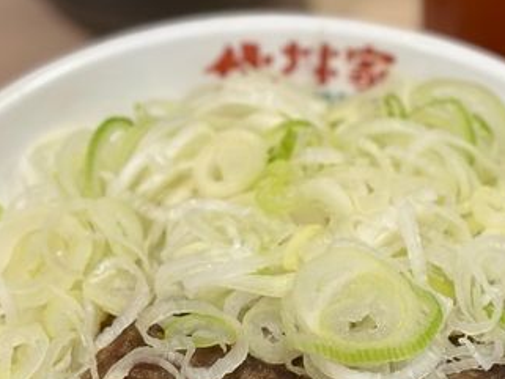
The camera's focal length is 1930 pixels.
I'm wondering whether the sliced green onion at column 357, row 309 is less wide than 1 centimeter. Return a boolean. False
